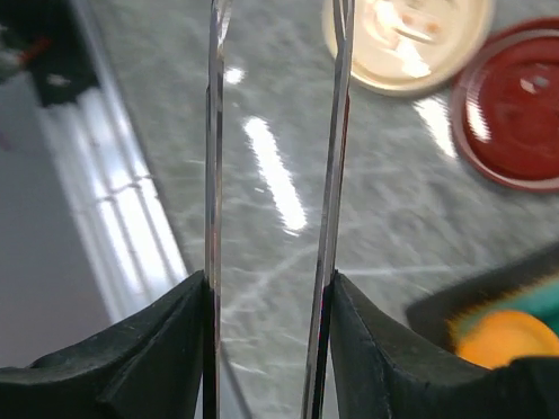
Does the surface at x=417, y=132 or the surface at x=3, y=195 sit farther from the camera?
surface at x=3, y=195
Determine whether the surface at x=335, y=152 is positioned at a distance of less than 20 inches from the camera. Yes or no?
yes
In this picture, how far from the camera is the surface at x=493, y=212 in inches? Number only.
13
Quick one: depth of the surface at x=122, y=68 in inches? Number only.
17
